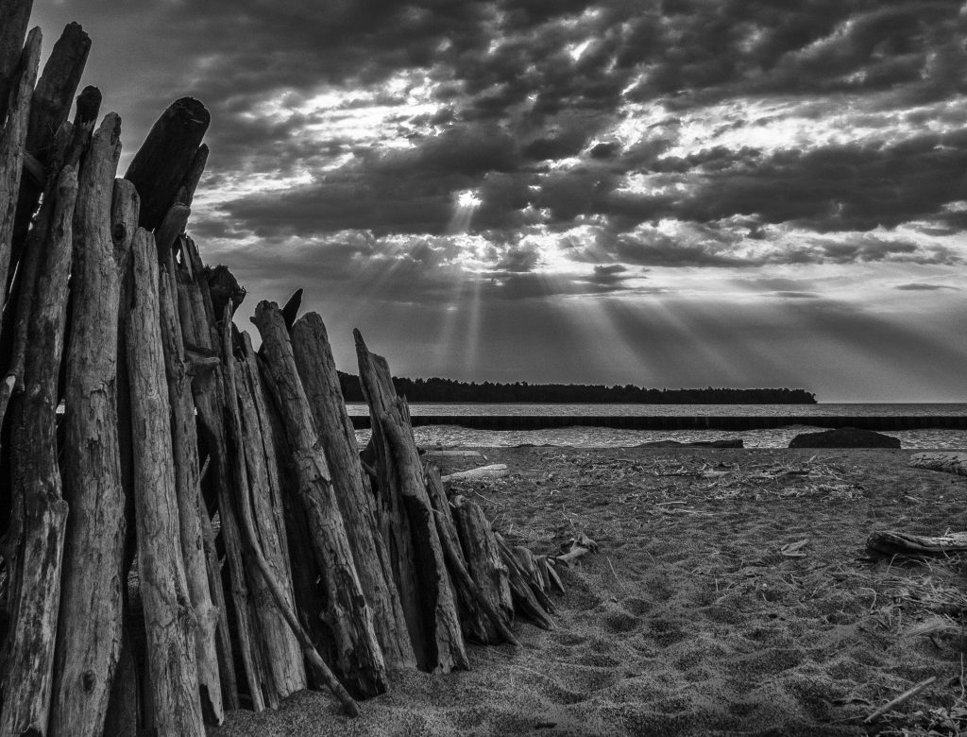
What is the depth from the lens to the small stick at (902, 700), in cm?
324.6
